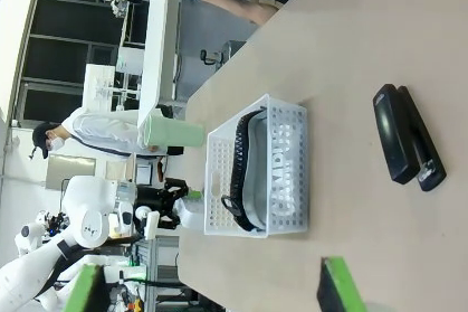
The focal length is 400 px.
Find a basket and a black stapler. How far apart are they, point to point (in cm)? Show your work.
Basket: at (288, 181), depth ≈ 58.2 cm
Black stapler: at (410, 153), depth ≈ 34.5 cm
Gap in the image plane ≈ 7.9 cm
Depth gap = 58.2 − 34.5 = 23.7 cm
Straight-line distance = √(gap in the image plane² + depth gap²) = √(7.9² + 23.7²) = 25.0 cm
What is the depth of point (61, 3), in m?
5.01
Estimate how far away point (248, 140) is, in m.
0.62
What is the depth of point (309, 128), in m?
0.61
